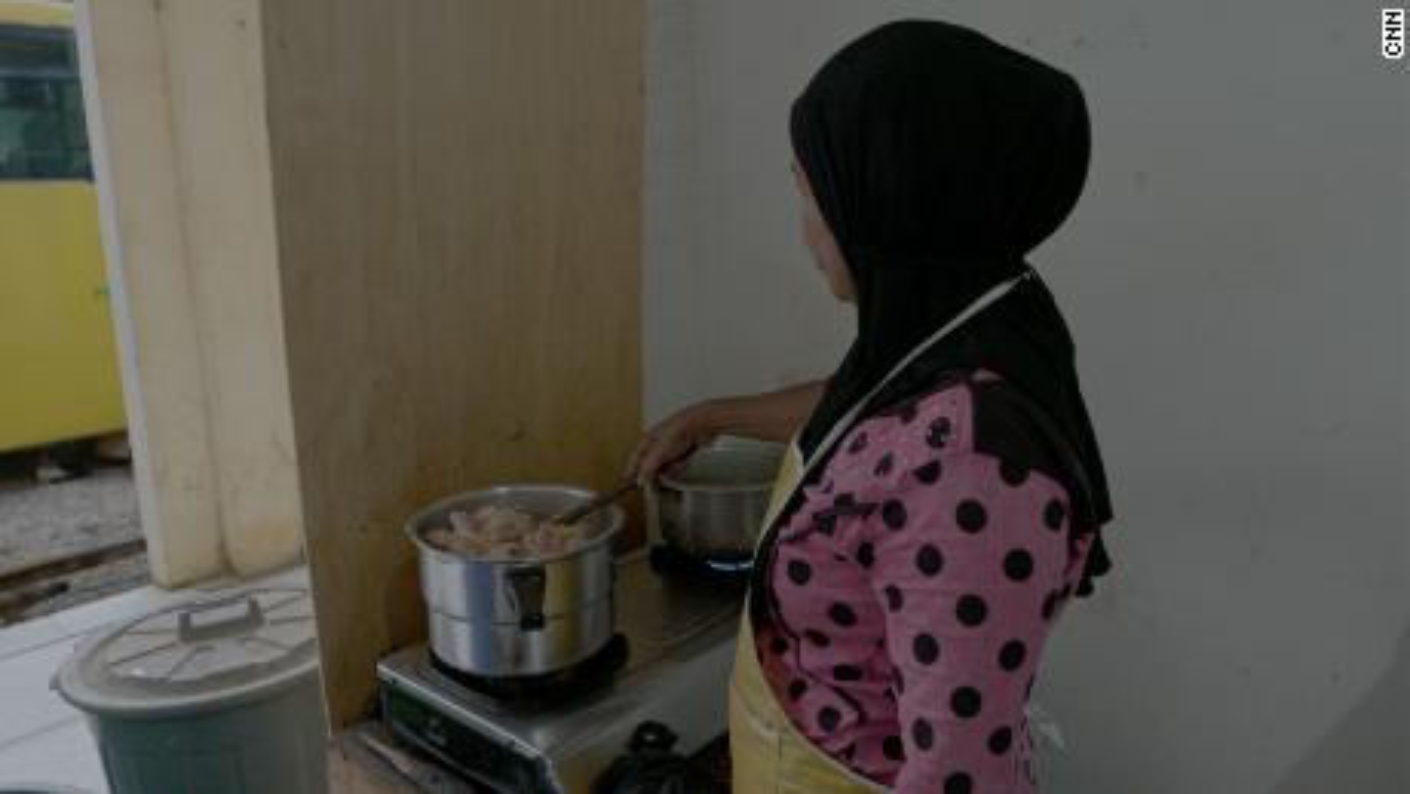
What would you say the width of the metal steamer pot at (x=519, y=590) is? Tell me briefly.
0.8 feet wide.
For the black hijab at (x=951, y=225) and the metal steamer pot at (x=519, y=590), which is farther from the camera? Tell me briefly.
The metal steamer pot lies farther out.
